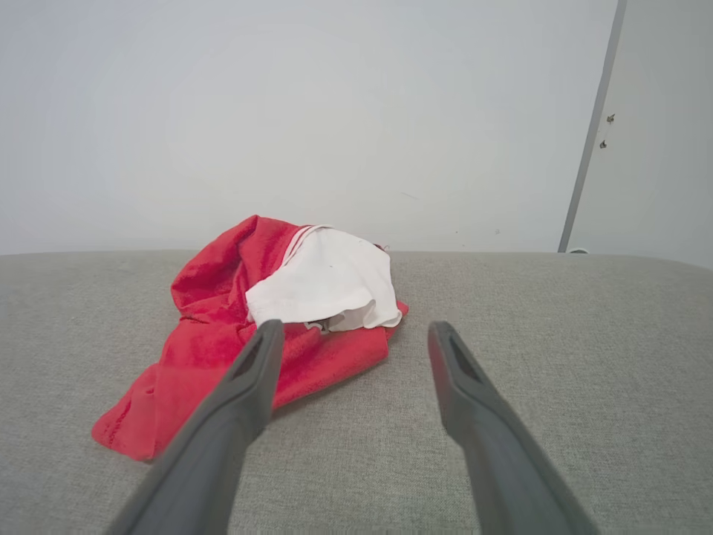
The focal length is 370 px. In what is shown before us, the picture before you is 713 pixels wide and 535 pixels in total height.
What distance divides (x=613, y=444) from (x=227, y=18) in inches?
25.35

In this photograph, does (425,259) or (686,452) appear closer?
(686,452)

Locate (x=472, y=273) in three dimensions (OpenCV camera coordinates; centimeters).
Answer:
(12.6, 0.6, 40.1)

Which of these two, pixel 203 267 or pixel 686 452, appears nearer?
pixel 686 452

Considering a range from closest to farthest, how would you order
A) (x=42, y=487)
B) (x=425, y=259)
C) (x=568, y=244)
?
(x=42, y=487), (x=425, y=259), (x=568, y=244)

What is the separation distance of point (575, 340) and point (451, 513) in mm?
179

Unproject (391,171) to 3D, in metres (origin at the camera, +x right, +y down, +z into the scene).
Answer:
(0.054, -0.151, 0.593)

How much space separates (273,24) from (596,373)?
1.873 feet

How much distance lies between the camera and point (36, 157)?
0.62 meters

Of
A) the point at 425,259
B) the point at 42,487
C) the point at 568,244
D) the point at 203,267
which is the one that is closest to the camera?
the point at 42,487

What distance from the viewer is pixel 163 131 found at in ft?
1.94

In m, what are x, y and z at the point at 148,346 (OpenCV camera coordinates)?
(-0.176, 0.067, 0.301)

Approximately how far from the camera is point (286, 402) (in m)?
0.22

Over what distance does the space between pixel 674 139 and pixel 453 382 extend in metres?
0.69

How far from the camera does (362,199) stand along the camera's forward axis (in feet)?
2.01

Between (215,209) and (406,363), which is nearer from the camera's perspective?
(406,363)

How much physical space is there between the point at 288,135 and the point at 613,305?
485 millimetres

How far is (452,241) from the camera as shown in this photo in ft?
2.07

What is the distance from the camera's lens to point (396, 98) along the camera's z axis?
553 mm

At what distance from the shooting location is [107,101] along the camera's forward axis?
0.58 m

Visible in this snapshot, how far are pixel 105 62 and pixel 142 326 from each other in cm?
46.3

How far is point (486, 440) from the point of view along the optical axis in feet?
0.23

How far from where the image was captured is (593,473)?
185 millimetres
